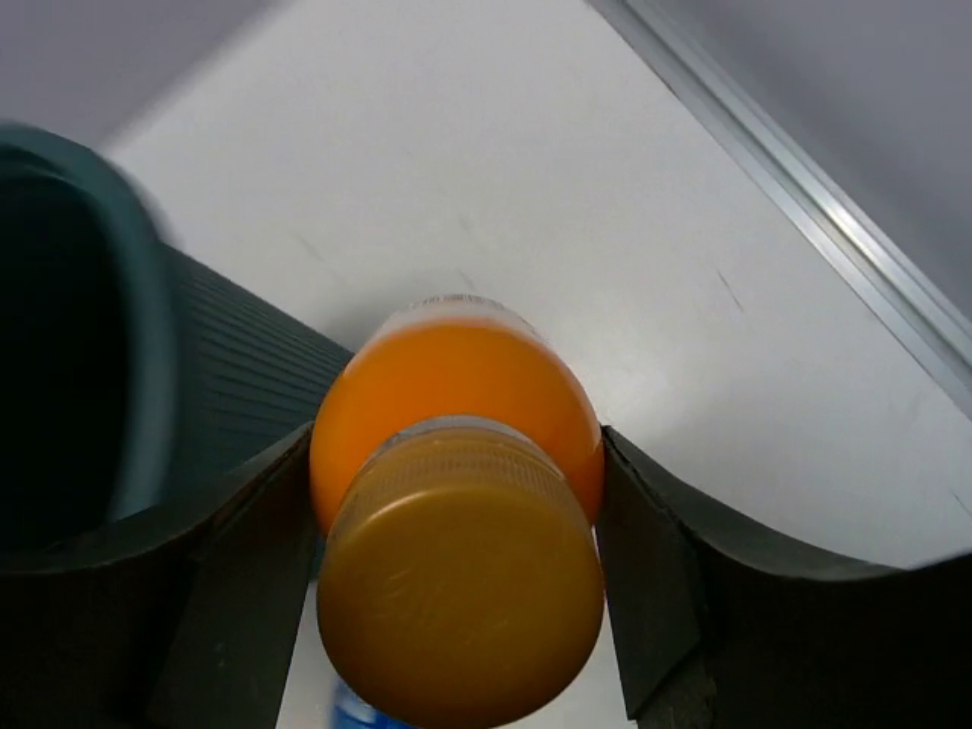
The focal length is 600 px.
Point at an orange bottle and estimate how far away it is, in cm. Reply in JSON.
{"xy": [457, 381], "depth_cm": 10.9}
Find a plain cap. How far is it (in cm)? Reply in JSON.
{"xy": [457, 609], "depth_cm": 8.0}
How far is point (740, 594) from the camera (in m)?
0.062
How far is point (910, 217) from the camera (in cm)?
35.1
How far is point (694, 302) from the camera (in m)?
0.371
